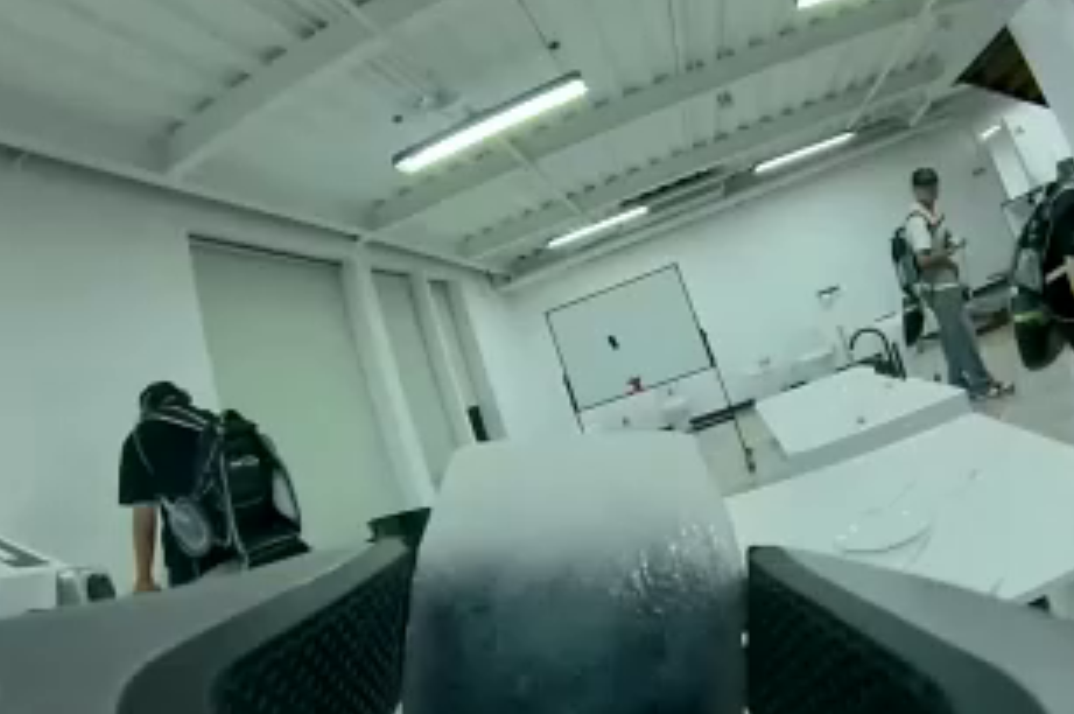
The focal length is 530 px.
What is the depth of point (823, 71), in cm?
418.9
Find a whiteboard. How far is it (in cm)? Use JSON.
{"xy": [631, 334], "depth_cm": 433.7}
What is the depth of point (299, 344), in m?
3.40
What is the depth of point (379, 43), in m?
2.04
